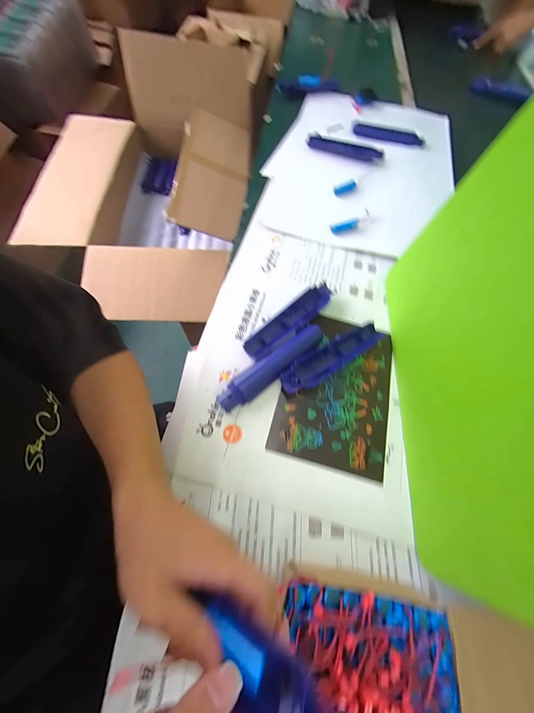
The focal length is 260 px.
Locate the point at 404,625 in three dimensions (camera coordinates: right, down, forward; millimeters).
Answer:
(114, 222, 213)

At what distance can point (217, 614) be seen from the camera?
159 millimetres

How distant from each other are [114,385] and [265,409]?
17.4 cm

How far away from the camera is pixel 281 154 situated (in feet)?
1.86

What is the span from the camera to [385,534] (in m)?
0.28

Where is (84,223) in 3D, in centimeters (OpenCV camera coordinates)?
(-58.6, -42.6, 82.8)

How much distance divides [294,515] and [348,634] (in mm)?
100

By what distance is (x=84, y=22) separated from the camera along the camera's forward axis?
960mm

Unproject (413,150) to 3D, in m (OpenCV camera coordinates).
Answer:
(0.317, -0.444, 0.558)

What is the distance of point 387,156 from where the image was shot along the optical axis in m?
0.54

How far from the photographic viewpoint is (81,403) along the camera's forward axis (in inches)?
10.28

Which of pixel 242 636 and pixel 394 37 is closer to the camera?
pixel 242 636

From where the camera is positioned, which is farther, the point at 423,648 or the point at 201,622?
the point at 423,648

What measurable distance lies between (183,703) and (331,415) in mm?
260

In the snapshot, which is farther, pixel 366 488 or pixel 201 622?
pixel 366 488

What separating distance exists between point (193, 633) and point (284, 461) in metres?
0.17

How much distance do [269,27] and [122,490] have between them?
1.41 m

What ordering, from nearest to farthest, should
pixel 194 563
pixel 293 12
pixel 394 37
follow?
pixel 194 563
pixel 293 12
pixel 394 37

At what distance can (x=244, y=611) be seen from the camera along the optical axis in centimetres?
15.8

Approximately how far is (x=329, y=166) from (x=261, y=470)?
2.002 ft

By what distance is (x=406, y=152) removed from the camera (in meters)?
0.56

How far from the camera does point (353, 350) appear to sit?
1.198 ft

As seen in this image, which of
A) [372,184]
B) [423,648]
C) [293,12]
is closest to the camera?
[423,648]
